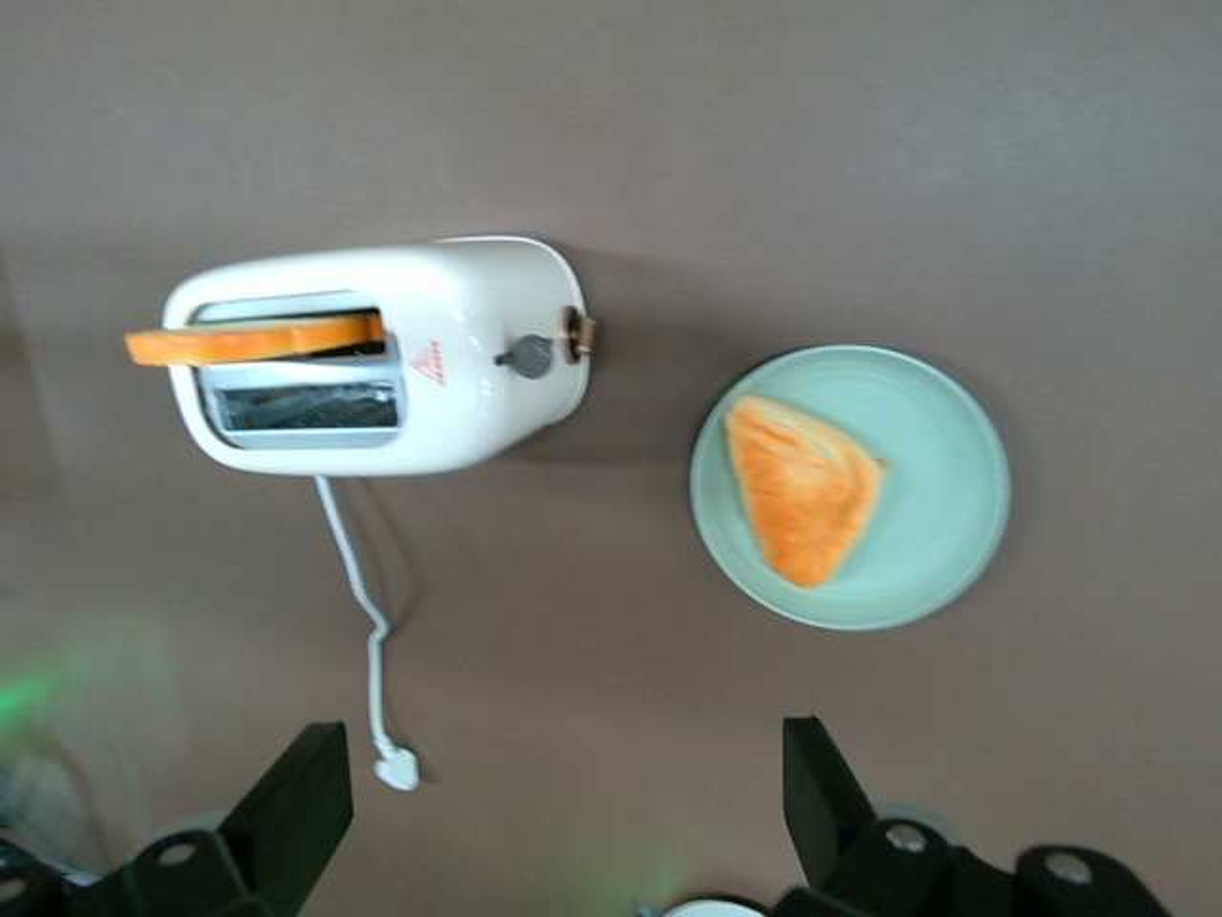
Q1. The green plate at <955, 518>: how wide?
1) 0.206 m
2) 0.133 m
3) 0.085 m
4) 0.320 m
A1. 1)

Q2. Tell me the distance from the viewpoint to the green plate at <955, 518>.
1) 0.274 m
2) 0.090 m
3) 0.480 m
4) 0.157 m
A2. 3)

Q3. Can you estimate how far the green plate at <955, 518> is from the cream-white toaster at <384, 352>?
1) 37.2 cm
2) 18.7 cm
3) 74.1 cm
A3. 1)

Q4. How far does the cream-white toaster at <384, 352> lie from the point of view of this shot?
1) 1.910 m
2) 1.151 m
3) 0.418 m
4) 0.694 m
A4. 3)

